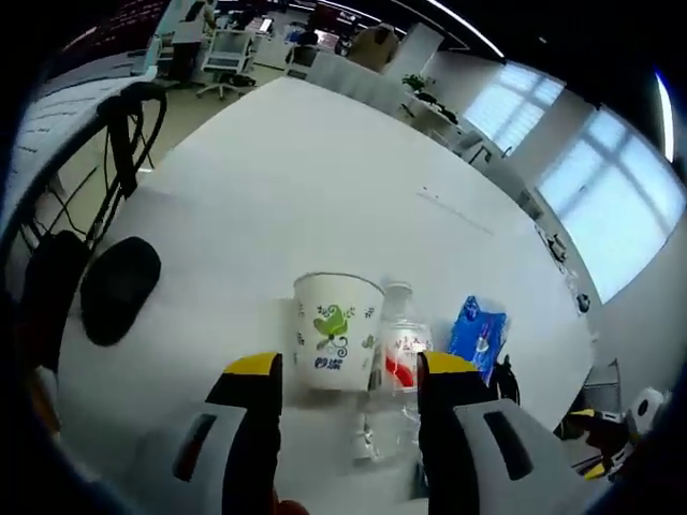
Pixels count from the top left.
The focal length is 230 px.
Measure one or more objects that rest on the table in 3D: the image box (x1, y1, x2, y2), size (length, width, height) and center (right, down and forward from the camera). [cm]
1. white paper cup: [294, 273, 383, 392], [7.6, 6.0, 6.1], [-1.3, 6.1, 15.9] cm

